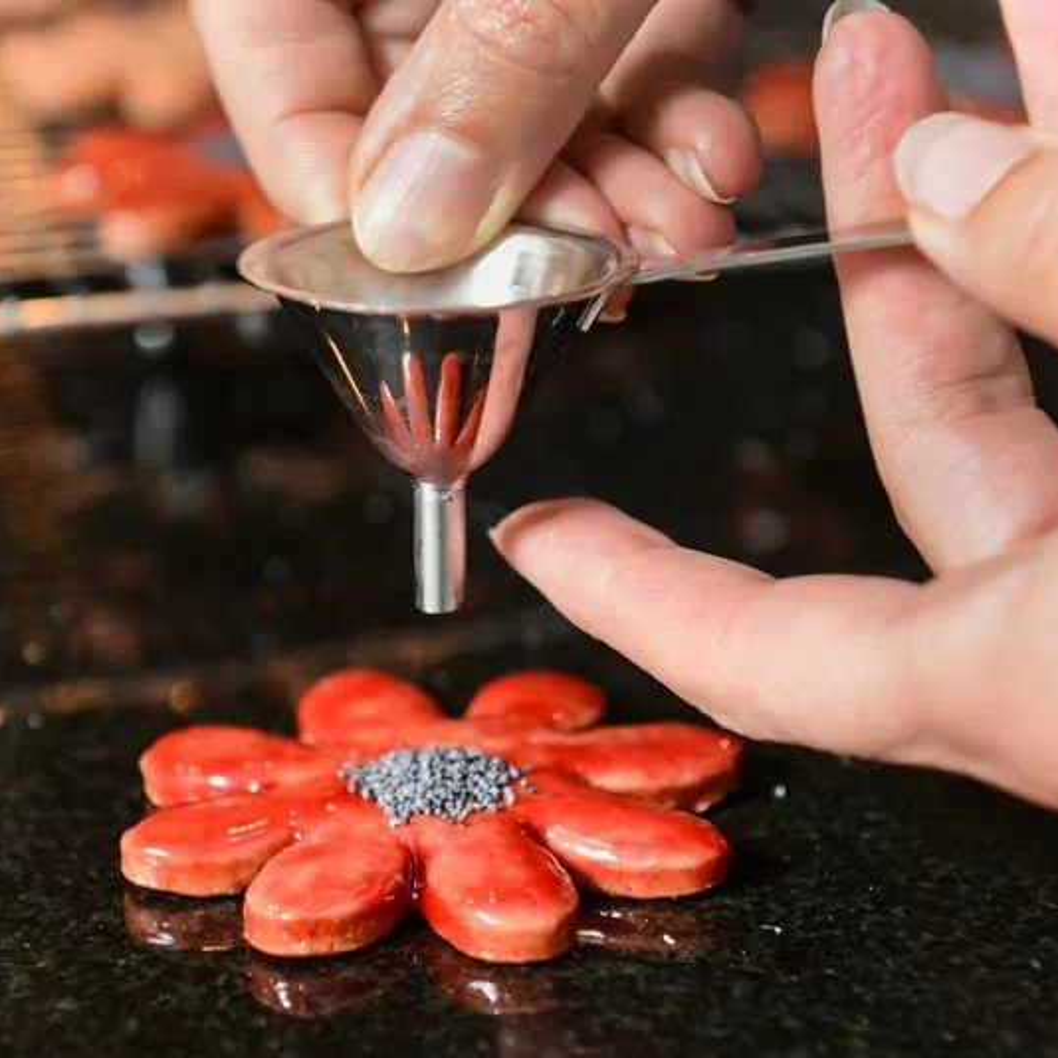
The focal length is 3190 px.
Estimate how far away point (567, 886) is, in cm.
32.7
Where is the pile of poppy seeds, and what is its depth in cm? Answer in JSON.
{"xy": [434, 783], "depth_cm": 34.2}
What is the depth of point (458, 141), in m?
0.324
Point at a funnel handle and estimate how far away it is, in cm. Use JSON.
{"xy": [775, 250], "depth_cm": 31.6}
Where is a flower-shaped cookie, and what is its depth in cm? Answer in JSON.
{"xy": [430, 813], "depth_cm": 33.8}
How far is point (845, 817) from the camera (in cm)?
35.2
